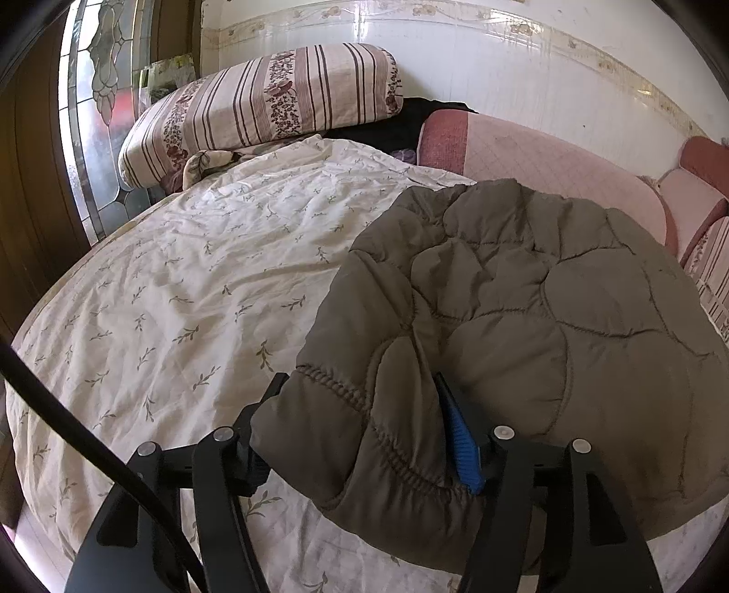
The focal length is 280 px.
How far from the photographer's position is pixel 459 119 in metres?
0.535

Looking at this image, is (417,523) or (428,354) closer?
(417,523)

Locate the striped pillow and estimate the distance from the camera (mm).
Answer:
(264, 105), 485 mm

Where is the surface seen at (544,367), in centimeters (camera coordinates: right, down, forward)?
(9.0, 3.1, 11.6)

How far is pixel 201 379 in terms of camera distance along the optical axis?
17.8 centimetres

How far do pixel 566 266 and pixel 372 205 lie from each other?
0.342m

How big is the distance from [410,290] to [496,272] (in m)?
0.065

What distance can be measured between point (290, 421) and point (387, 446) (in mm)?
30

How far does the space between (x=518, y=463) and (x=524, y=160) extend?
0.643 m

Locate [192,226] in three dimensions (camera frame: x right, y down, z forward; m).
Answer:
(-0.272, -0.126, 0.377)

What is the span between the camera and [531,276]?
157mm

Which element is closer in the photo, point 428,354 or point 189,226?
point 428,354

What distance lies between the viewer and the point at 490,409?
0.112 m

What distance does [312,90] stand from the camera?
47.8 cm

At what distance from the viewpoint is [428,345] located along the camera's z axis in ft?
0.409

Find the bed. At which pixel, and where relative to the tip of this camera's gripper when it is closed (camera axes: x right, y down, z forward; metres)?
[182,274], offset (-0.211, -0.071, 0.149)

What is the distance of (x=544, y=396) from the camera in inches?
4.23

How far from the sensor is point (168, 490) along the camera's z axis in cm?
5.2

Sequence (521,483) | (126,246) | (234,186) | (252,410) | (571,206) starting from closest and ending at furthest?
(521,483) < (252,410) < (571,206) < (126,246) < (234,186)

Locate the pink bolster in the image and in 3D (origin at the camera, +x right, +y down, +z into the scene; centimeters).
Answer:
(547, 164), at (41.6, -31.6, 47.3)
